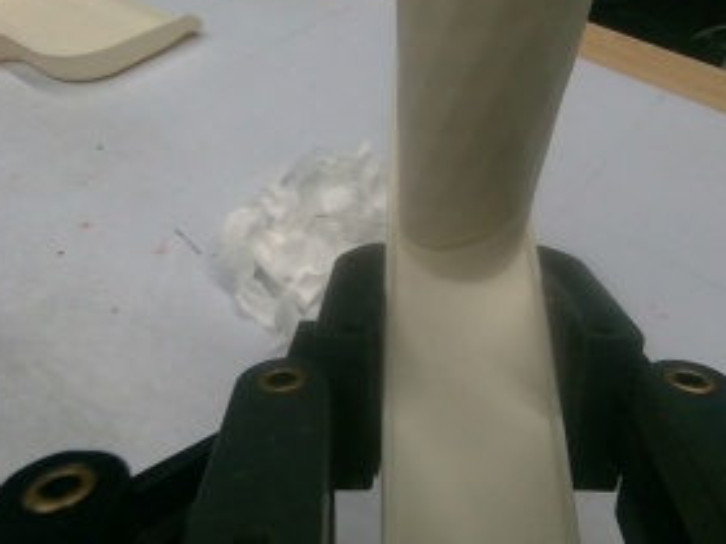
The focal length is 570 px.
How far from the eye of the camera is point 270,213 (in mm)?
265

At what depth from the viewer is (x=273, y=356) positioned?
23.4 cm

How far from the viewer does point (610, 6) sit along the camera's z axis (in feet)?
5.653

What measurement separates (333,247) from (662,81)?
0.307 meters

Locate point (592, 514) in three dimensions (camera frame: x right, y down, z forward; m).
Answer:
(0.079, 0.084, 0.187)

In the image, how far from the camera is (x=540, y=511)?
7.0 cm

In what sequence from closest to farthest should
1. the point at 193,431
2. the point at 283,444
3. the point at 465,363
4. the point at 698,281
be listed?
1. the point at 283,444
2. the point at 465,363
3. the point at 193,431
4. the point at 698,281

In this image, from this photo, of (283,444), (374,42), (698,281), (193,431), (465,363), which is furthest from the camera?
(374,42)

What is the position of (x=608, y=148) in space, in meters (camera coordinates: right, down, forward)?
(0.144, -0.072, 0.320)

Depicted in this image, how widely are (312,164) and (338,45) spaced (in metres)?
0.147

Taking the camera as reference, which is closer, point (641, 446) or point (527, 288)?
point (641, 446)

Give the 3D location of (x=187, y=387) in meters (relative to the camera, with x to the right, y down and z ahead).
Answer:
(-0.068, 0.045, 0.226)

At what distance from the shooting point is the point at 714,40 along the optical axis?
144.8 centimetres

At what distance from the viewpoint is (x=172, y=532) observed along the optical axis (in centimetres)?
6.6

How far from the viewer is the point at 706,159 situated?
31.3cm

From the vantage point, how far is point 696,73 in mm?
408

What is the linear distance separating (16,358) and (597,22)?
1.992m

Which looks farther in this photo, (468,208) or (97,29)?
(97,29)

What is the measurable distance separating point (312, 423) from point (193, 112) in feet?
1.050

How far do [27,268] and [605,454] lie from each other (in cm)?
26.9

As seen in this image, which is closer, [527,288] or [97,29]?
[527,288]

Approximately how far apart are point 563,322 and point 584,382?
0.012m

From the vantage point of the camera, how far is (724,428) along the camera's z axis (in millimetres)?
59
